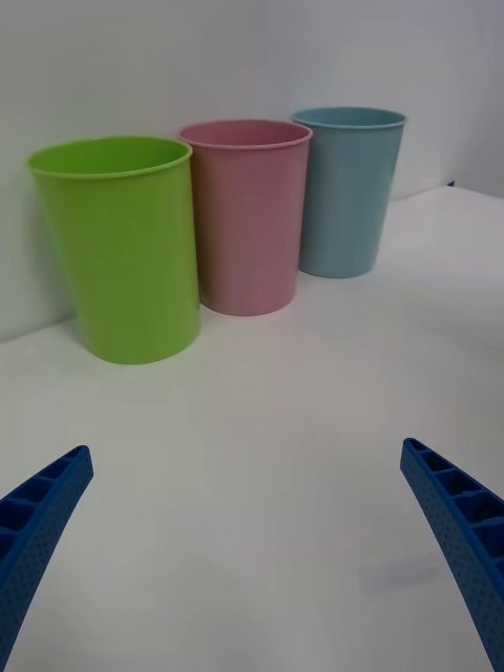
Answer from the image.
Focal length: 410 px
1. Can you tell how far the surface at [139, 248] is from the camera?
40.7 cm
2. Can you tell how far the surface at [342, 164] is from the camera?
54.4 cm
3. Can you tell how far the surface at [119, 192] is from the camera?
36.6 cm
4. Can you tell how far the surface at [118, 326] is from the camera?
45.6 cm
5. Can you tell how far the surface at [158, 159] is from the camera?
47.0 cm
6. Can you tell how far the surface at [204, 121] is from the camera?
54.4 cm
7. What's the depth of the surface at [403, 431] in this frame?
39.9 cm
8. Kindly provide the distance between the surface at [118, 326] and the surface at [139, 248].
9.7 cm
